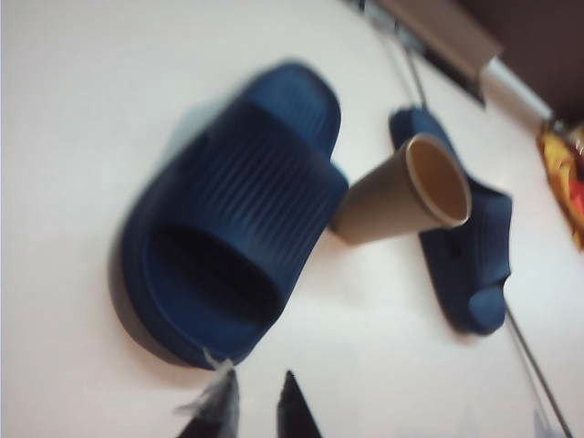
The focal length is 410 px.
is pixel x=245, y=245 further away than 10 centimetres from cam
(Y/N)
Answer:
Y
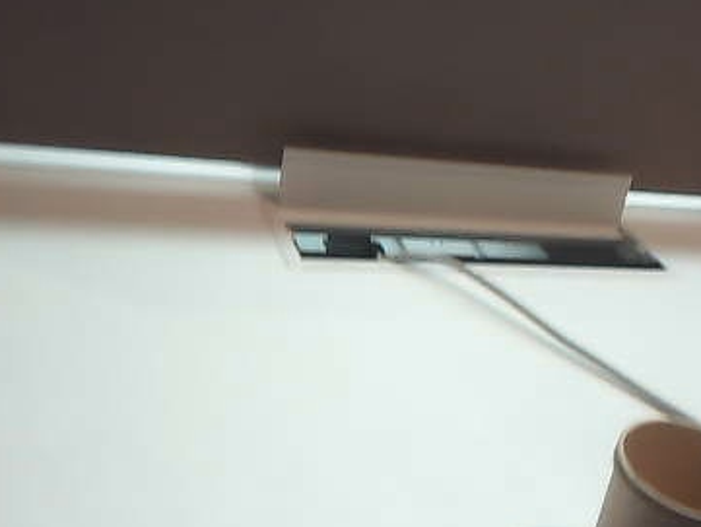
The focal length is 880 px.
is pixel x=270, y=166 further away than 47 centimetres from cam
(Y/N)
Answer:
Y
